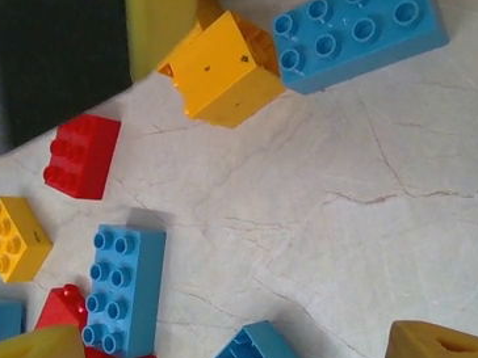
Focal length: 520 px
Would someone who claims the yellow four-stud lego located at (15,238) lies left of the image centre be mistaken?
no
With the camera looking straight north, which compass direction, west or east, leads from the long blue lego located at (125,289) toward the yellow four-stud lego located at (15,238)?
west
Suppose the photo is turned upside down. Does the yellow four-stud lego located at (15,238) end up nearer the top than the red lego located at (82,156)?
yes
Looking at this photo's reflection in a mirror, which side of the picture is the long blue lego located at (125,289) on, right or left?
right
